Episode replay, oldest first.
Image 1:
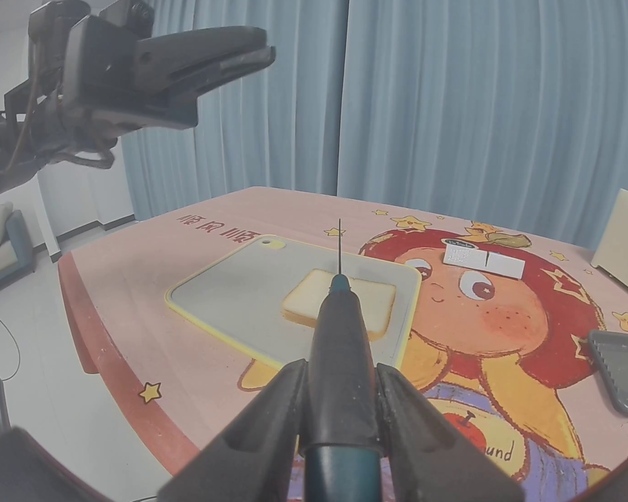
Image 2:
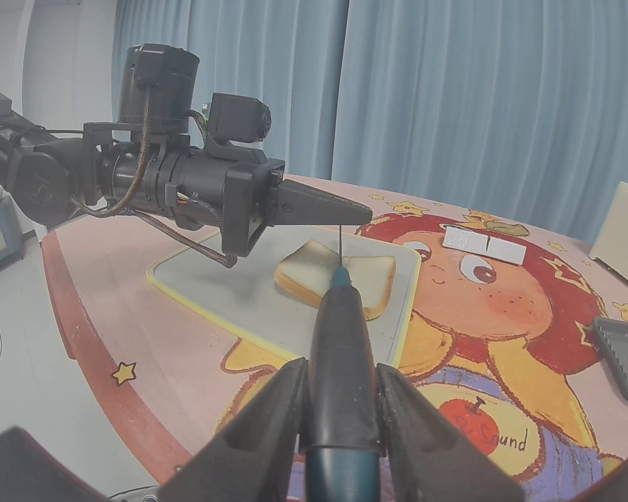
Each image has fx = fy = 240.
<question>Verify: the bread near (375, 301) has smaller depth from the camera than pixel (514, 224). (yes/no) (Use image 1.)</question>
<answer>Yes.</answer>
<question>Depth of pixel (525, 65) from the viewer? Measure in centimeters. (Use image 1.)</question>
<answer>52.3 cm.</answer>
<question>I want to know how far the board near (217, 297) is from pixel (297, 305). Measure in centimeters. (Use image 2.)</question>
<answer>7.1 cm.</answer>
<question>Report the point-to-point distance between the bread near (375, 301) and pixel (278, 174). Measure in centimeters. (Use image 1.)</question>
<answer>120.5 cm.</answer>
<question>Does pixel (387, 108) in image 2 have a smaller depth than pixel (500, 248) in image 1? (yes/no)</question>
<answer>No.</answer>
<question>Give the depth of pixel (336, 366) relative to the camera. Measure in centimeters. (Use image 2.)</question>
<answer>7.9 cm.</answer>
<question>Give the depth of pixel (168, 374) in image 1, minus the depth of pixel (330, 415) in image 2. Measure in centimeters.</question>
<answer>9.9 cm.</answer>
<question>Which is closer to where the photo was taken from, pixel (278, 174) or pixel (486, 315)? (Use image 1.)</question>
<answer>Pixel (486, 315).</answer>
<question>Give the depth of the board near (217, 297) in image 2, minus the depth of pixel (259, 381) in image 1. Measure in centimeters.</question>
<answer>3.7 cm.</answer>
